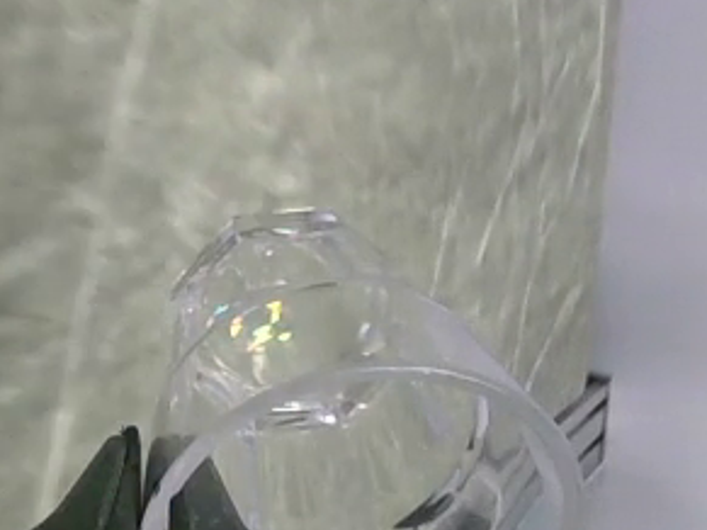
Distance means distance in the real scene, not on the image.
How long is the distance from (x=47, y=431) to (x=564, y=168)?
0.41m

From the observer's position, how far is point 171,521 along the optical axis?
0.11 m

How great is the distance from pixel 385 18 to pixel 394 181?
70 millimetres

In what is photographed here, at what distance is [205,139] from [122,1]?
0.186ft

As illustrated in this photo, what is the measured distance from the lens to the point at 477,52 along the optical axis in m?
0.48

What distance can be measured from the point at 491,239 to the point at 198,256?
242mm

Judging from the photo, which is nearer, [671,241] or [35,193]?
[35,193]

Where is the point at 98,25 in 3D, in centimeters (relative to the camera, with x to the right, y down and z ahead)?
(-7.4, -7.0, 27.6)

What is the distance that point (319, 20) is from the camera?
37.0 centimetres

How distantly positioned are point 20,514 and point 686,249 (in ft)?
1.73

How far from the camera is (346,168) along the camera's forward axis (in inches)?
15.73

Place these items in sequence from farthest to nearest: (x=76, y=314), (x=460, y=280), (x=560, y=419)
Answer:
(x=560, y=419) → (x=460, y=280) → (x=76, y=314)

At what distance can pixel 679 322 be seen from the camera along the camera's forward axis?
2.293 ft

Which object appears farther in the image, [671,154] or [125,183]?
[671,154]

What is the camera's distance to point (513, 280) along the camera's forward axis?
0.57 meters

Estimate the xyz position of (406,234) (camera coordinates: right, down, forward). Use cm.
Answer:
(2.3, -1.3, 45.2)

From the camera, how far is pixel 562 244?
0.62 metres

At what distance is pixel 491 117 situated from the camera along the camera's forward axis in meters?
0.51

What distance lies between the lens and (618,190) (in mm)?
695

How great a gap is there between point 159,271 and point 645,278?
0.47 meters

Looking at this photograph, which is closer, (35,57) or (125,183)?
(35,57)

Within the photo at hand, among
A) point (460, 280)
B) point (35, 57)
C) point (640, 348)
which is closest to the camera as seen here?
point (35, 57)

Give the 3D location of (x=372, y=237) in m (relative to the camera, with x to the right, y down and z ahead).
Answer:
(0.007, -0.012, 0.425)
